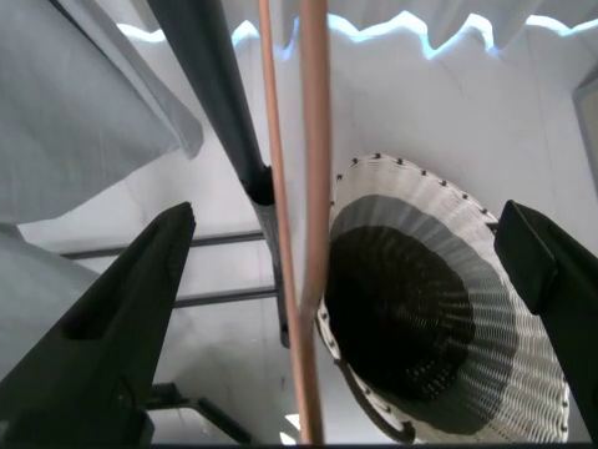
The estimated depth of the spot at pixel x=583, y=188 from the camera is 109.2cm.
The spot at pixel x=398, y=33 sits 115.1cm from the camera.
The depth of the spot at pixel x=490, y=102 is 113.0cm.
Seen from the camera, the spot at pixel x=388, y=151 lies at a depth of 109.4cm.
From the lens, the spot at pixel x=221, y=419 is about 76.3cm away.
The estimated depth of the spot at pixel x=545, y=38 from the camera is 117.1cm.
In this image, the depth of the spot at pixel x=175, y=339 is roughly 99.7cm.
